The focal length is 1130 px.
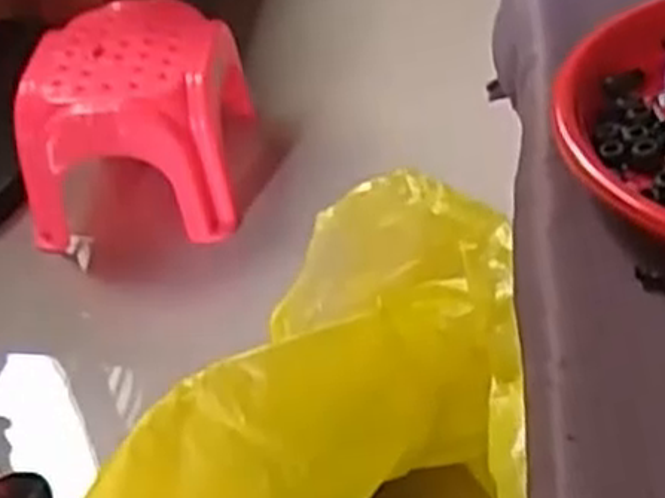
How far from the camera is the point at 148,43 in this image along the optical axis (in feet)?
4.73

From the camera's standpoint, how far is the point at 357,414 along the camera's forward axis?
633 mm

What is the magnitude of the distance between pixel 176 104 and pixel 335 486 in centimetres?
75.4

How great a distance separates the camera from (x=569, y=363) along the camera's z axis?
454 mm

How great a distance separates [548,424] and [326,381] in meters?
0.20

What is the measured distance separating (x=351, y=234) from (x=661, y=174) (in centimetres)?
25.7

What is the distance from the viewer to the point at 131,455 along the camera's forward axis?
0.61m

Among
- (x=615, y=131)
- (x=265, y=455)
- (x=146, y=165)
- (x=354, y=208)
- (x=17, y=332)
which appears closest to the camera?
(x=615, y=131)

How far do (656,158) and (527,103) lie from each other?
159 millimetres

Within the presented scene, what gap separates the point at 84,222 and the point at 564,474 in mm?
1115

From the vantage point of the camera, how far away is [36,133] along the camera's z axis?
1384 mm

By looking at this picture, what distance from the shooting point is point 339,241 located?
0.74 meters

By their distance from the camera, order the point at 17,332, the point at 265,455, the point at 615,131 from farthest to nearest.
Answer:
the point at 17,332, the point at 265,455, the point at 615,131

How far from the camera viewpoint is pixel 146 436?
1.987 feet

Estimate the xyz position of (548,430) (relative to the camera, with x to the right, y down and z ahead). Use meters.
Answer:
(0.085, 0.071, 0.436)

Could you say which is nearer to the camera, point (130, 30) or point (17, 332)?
point (130, 30)

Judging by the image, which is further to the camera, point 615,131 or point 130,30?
point 130,30

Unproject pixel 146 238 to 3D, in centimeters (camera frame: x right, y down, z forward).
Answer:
(-23.0, -1.2, 142.2)

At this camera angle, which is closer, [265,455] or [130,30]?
[265,455]

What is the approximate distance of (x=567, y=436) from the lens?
42.4 cm

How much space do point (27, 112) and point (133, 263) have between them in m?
0.23

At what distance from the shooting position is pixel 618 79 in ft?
1.96

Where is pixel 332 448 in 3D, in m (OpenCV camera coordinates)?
(0.000, 0.113, 0.636)
